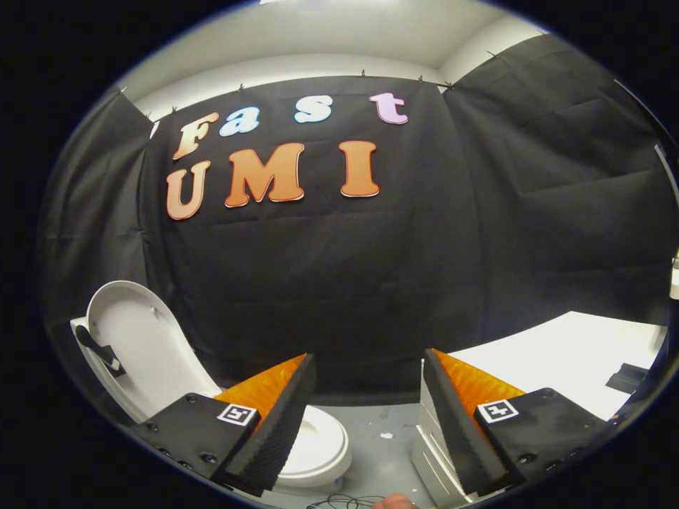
Which of the spot at (289, 149) and the spot at (504, 256) is at the greater distance from the camera? Answer: The more distant is the spot at (289, 149).
What's the camera's distance to the spot at (475, 290)? Answer: The depth is 37.6 in.
At what distance from the camera does the spot at (341, 406) appear? Answer: The spot at (341, 406) sits about 37.7 in away.
dist the spot at (421, 158) to the spot at (289, 149)? Answer: Looks like 25.9 in.
Could you work out the distance between the spot at (341, 406) and the spot at (254, 290)? Answer: Estimated: 31.9 in.
distance from camera to the spot at (484, 110)? Answer: 35.1 in or so.
